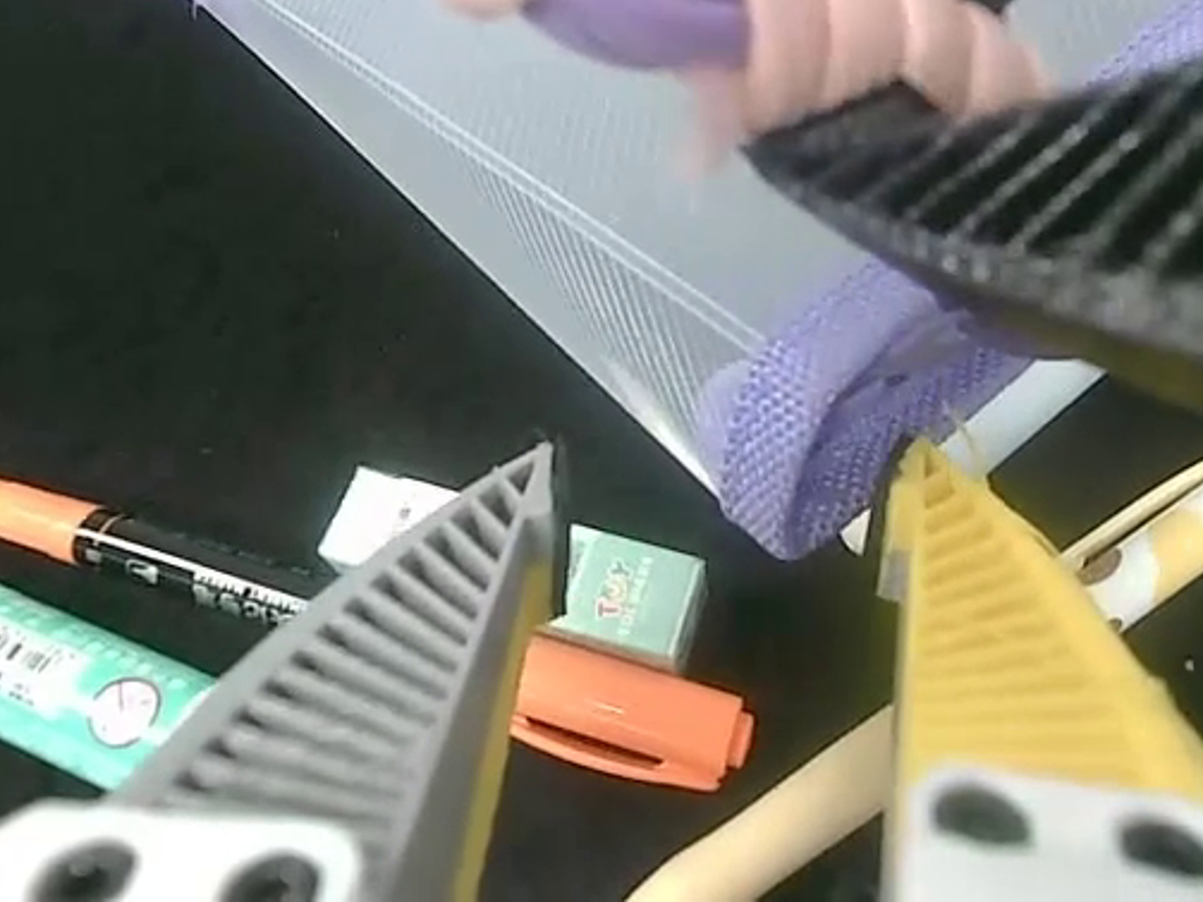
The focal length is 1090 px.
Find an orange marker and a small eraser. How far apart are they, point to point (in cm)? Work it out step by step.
Orange marker: at (615, 716), depth ≈ 15.3 cm
Small eraser: at (632, 592), depth ≈ 17.1 cm
Offset in the image plane ≈ 1.3 cm
Depth offset = 17.1 - 15.3 = 1.8 cm
Straight-line distance = √(offset in the image plane² + depth offset²) = √(1.3² + 1.8²) = 2.2 cm
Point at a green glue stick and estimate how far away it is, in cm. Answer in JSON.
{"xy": [68, 692], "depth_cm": 15.7}
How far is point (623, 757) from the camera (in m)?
0.156
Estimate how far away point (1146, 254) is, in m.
0.054
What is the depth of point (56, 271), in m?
0.237
